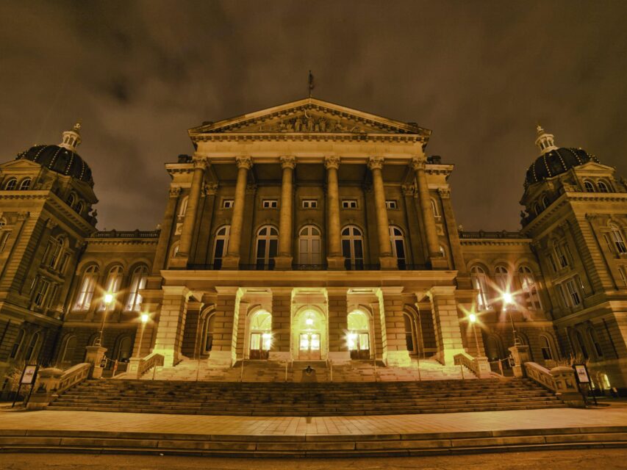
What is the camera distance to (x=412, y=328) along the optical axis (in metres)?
29.1

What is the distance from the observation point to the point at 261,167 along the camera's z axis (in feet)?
100

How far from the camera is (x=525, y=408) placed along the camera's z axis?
46.6ft

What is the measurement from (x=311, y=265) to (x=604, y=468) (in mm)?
19997

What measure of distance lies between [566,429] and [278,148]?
2620cm

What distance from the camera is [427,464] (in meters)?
6.81

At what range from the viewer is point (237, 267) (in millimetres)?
24952

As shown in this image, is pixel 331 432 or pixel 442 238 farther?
pixel 442 238

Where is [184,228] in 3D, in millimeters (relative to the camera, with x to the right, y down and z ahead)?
(-10168, -546, 26422)

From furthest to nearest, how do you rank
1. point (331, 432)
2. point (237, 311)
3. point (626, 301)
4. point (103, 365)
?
point (626, 301)
point (237, 311)
point (103, 365)
point (331, 432)

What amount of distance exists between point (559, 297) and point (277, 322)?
30.2m

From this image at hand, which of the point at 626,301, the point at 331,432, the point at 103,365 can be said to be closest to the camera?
the point at 331,432

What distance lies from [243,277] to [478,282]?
2625 centimetres

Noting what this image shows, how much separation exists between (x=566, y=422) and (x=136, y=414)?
47.1ft

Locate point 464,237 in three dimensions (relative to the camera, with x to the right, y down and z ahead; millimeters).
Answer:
(17019, 293, 38915)

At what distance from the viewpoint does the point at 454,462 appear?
22.9 ft

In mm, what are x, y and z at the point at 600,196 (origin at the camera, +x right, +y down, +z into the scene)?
(28277, -3801, 34181)

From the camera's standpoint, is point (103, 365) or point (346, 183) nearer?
point (103, 365)

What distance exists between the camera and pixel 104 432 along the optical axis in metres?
8.15

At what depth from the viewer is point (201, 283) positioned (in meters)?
24.2

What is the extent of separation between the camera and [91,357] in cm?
1768

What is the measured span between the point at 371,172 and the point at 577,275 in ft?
73.0

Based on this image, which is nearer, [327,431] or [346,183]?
[327,431]
